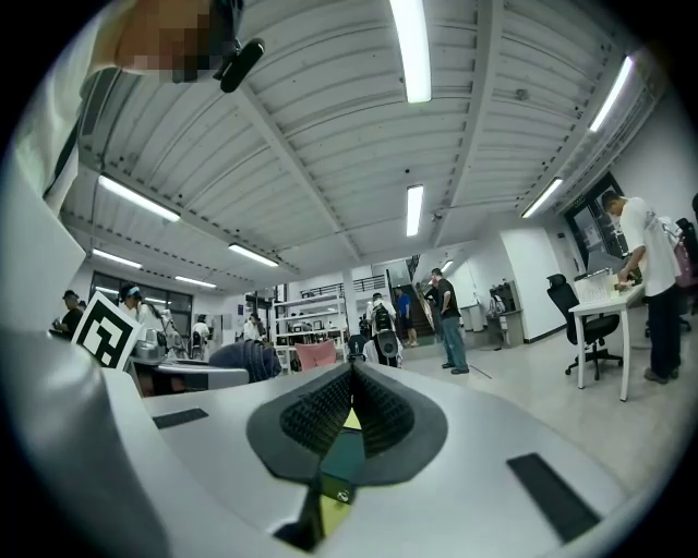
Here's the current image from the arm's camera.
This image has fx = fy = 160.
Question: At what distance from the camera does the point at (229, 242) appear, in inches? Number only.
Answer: 106.2

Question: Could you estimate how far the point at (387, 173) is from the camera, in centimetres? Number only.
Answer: 204.8

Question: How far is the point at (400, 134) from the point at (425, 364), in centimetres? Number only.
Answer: 386.8

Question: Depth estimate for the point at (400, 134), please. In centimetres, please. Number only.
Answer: 148.2

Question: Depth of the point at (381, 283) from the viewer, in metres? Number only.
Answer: 5.221

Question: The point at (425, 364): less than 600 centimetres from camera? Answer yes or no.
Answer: Yes.

